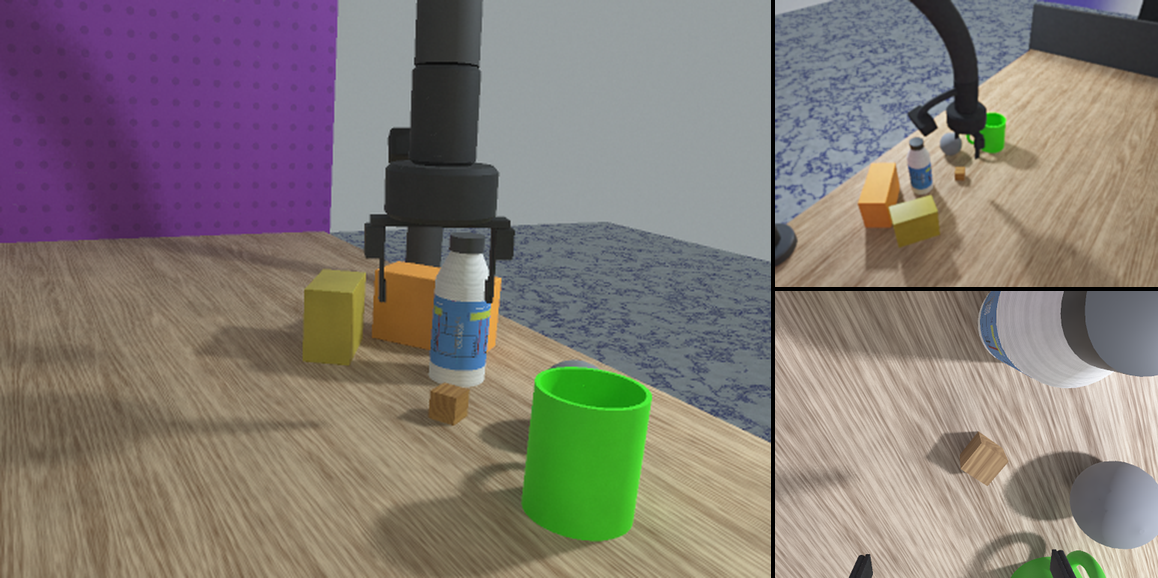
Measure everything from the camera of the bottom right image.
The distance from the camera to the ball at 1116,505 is 6 inches.
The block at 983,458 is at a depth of 7 inches.
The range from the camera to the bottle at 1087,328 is 2 inches.
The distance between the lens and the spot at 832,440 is 8 inches.
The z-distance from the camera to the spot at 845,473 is 8 inches.
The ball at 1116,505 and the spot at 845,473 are 7 inches apart.
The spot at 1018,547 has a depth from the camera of 9 inches.
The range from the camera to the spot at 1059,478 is 8 inches.
